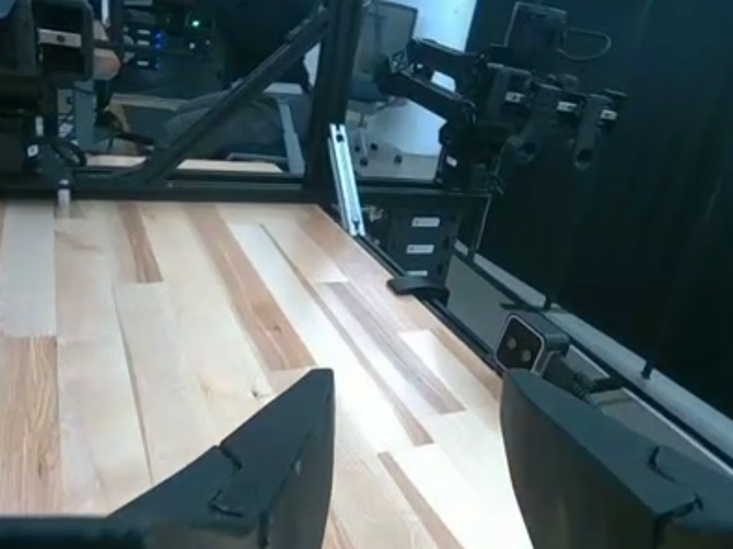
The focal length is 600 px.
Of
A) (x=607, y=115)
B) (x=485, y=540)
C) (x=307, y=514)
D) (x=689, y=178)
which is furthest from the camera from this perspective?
(x=689, y=178)

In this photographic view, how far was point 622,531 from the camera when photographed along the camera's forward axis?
65mm

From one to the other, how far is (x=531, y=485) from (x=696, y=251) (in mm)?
2319

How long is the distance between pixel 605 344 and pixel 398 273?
2082 mm

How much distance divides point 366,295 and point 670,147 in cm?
195.7

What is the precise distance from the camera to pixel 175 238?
637 mm

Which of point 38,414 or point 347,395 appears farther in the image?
point 347,395

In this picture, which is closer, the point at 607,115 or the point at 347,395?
the point at 347,395

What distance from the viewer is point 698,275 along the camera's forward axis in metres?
2.110

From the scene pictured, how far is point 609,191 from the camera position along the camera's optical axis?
2.396 metres

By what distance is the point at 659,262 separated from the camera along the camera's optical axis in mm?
2238

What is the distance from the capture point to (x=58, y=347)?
1.396 ft

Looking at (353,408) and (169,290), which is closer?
(353,408)

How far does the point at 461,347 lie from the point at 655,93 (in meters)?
2.027

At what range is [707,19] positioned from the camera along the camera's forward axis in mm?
1983

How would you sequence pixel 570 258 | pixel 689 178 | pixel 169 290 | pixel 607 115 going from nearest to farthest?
1. pixel 169 290
2. pixel 607 115
3. pixel 689 178
4. pixel 570 258

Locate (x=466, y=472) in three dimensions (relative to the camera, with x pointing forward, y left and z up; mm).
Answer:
(378, -64, -126)

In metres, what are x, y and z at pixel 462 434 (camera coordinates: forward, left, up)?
(0.413, -0.067, -0.112)

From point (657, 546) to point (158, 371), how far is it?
0.404m

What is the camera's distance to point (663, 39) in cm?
211.5

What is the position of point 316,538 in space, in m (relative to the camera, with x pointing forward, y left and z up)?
(0.086, 0.007, -0.039)

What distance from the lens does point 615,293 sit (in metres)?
2.431

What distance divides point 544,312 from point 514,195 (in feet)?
1.863
